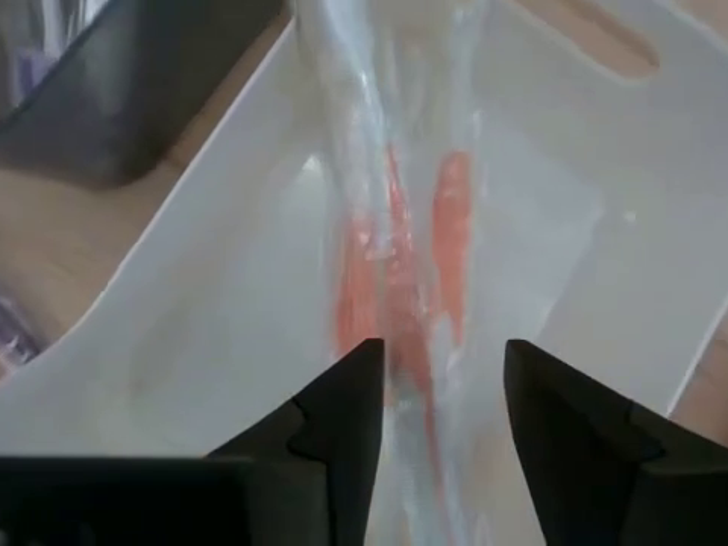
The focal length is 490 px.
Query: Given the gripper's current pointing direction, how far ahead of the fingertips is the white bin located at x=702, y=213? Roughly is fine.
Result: 11 centimetres along the approach axis.
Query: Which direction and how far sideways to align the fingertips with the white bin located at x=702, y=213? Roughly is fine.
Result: Around 12 centimetres to the right.
